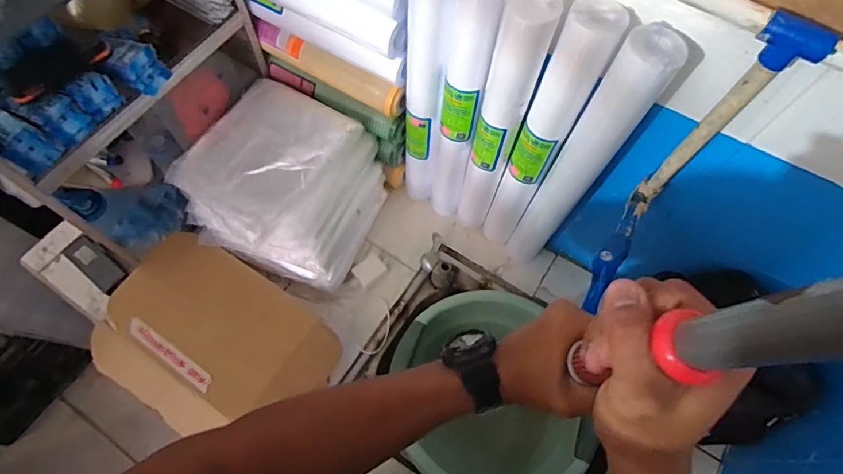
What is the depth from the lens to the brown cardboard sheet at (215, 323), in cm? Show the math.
Opposite edges: (151, 249), (325, 386)
True span parallel to the image plane ~ 36.2 cm
Span in the image = sqrt((325 - 151)**2 + (386 - 249)**2) = 221 px
Focal length ~ 460 px
Distance = focal length * true span / span in the image = 460 * 36.2 / 221 = 75.3 cm
